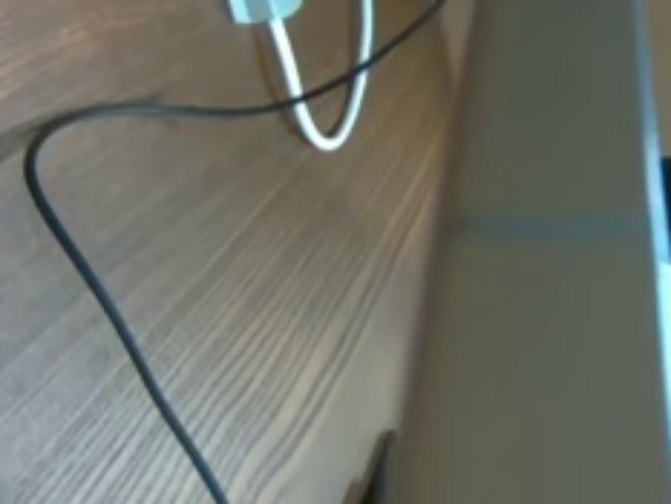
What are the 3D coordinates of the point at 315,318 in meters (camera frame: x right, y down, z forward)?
(-0.009, 0.040, 0.600)

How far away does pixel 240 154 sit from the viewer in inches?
20.92

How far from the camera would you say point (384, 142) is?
0.741 meters

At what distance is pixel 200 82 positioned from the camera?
0.496 metres

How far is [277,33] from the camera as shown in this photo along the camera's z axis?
1.855 ft

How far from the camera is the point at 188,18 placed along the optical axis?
492mm

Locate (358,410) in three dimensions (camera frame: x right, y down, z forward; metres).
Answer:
(0.019, 0.107, 0.652)

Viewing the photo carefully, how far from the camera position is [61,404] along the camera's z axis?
0.388 meters

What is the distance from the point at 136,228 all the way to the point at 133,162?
29mm

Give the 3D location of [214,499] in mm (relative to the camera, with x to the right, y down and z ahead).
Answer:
(-54, 118, 479)

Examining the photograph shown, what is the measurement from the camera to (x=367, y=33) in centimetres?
71.4

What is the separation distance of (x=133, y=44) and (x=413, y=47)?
0.426 meters

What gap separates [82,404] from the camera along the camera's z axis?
0.398m

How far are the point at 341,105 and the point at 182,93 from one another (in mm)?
200

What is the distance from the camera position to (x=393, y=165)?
0.759 meters
